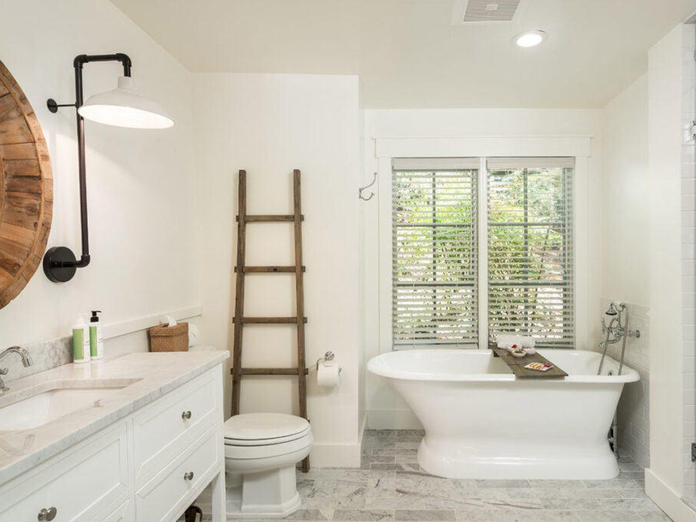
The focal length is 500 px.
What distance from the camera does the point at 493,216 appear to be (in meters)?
4.01

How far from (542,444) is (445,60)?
95.9 inches

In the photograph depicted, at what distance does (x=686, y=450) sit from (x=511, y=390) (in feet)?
2.95

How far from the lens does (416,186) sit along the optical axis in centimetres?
403

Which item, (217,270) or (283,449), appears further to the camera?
(217,270)

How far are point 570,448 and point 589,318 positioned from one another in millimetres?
1224

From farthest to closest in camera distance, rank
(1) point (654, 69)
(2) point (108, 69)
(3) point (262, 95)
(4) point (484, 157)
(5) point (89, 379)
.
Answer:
(4) point (484, 157) → (3) point (262, 95) → (1) point (654, 69) → (2) point (108, 69) → (5) point (89, 379)

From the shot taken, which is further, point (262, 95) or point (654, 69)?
point (262, 95)

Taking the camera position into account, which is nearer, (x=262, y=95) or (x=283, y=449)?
(x=283, y=449)

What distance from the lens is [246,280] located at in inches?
128

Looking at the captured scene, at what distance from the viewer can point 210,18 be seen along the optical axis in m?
2.47

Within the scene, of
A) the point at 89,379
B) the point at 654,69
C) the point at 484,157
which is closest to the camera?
the point at 89,379

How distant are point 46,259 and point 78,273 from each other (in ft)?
0.68

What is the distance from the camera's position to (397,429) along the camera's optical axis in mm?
4022

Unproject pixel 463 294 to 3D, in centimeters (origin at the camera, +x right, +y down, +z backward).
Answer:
(93, 27, -400)

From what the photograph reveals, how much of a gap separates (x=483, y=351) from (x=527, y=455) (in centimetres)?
86

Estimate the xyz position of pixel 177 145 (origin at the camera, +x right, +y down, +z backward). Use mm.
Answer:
(-1028, -696, -3002)

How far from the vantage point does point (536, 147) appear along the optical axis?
394cm

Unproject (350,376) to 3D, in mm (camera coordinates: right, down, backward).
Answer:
(15, 752, -3240)

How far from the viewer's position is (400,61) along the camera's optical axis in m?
2.99

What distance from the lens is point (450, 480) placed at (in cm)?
305

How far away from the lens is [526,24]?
251 centimetres

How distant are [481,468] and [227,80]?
9.65ft
